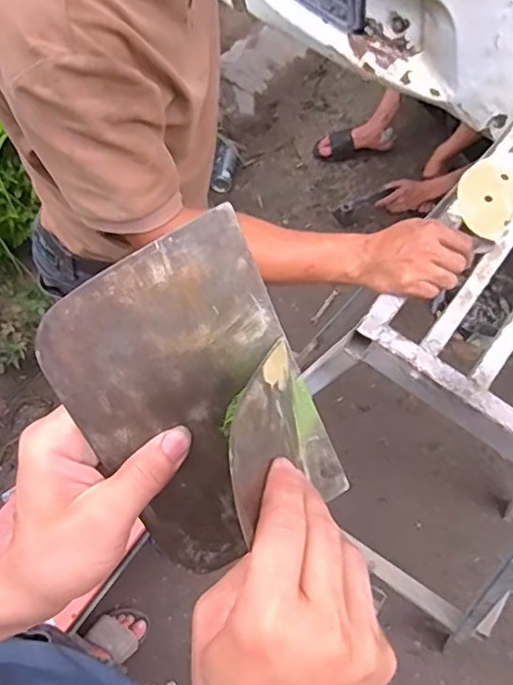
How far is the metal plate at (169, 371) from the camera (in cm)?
32.4
